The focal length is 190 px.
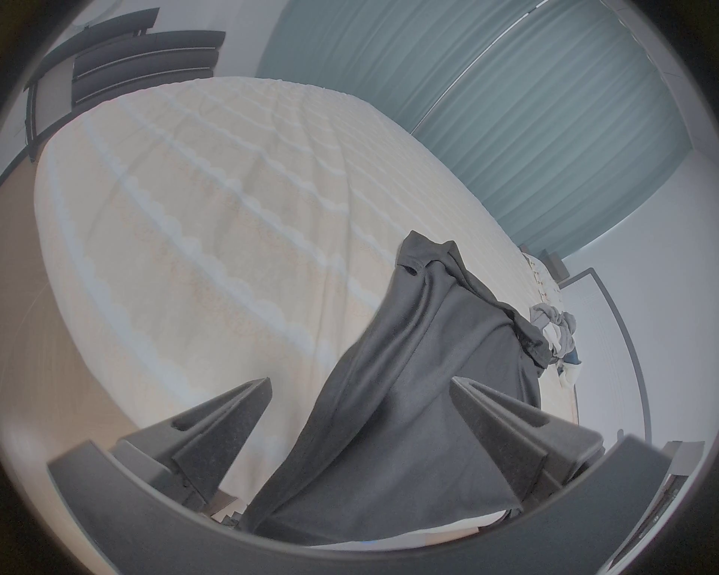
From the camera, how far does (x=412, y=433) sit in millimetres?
143

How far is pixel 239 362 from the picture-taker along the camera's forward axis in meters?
0.112

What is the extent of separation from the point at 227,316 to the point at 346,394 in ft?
0.333

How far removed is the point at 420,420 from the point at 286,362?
131mm

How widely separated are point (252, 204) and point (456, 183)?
1.044 m

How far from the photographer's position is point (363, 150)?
0.387 m

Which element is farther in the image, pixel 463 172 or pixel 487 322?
pixel 463 172

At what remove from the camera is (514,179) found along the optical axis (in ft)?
3.601

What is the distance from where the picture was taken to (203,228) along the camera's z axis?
0.132 metres

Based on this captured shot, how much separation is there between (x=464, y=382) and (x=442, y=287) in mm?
182

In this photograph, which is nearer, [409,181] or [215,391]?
[215,391]

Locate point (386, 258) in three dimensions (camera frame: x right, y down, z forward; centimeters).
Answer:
(3.4, -3.6, 24.0)

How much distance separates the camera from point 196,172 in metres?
0.145

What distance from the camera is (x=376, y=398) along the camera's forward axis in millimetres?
143

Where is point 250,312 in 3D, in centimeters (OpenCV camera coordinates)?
(-8.0, 1.8, 13.1)

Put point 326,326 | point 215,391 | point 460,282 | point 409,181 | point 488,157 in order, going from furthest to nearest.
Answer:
point 488,157, point 409,181, point 460,282, point 326,326, point 215,391

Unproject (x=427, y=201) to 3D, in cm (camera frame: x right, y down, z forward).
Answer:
(16.4, -20.8, 43.0)

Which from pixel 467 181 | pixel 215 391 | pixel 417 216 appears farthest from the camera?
pixel 467 181

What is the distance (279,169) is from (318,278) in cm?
15.7

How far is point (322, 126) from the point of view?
1.129 feet

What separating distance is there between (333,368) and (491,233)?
920 mm

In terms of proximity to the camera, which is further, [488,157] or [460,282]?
[488,157]

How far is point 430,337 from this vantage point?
0.210 m
